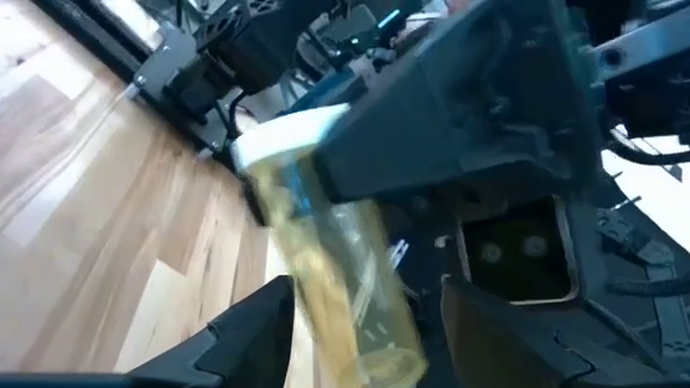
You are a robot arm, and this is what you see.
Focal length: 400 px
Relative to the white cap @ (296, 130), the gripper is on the right.
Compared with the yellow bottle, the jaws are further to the right in the image.
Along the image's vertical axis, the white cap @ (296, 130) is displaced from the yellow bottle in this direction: up.
